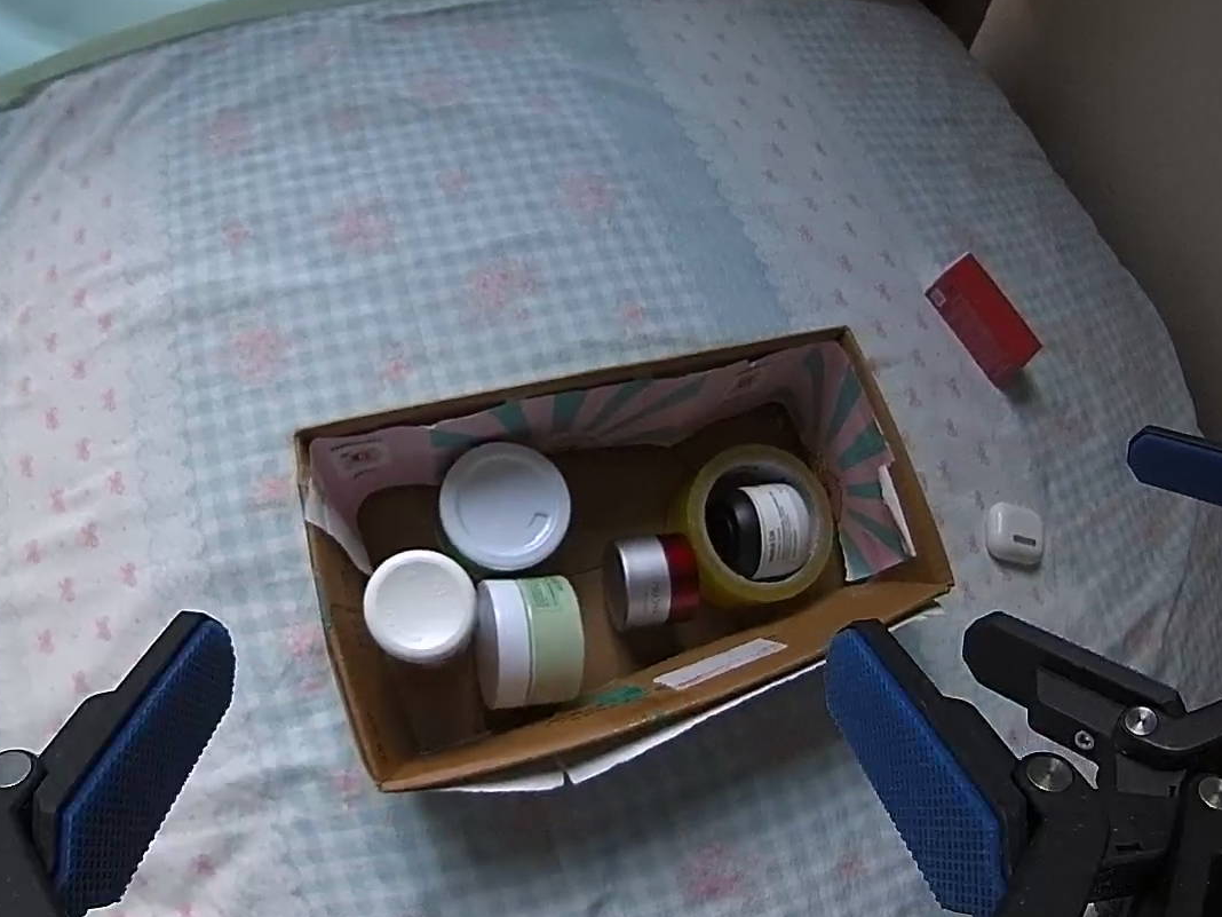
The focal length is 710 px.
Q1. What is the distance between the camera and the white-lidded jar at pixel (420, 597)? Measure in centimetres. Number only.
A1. 28.5

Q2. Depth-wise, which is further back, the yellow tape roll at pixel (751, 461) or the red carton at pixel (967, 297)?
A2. red carton

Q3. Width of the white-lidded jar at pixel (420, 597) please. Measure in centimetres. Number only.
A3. 4.8

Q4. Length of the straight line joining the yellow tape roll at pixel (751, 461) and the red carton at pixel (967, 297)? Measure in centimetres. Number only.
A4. 26.1

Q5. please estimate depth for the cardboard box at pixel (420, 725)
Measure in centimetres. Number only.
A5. 35.4

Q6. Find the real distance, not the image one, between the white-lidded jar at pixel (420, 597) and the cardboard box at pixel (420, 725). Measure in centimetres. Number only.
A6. 11.6

